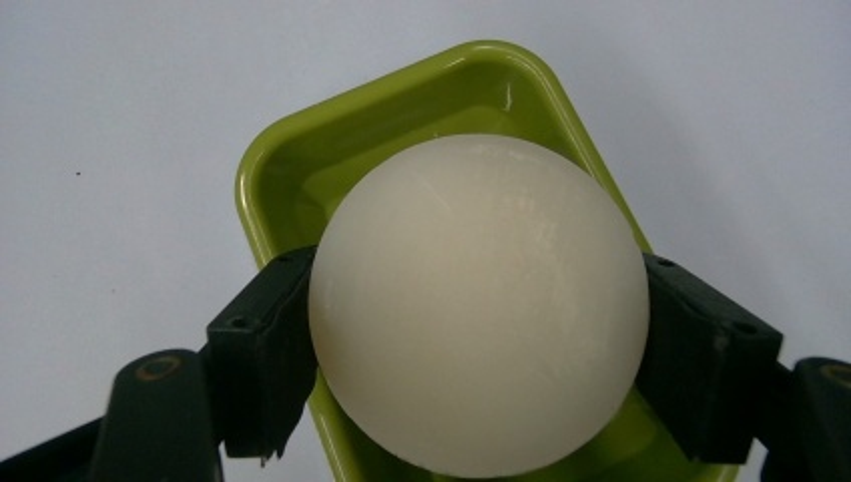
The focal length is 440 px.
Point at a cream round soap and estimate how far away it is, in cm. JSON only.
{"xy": [480, 302], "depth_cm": 6.8}
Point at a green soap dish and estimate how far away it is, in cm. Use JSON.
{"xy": [482, 87], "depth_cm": 12.8}
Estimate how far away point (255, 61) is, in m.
0.164
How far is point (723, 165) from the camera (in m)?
0.147
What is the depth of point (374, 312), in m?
0.071
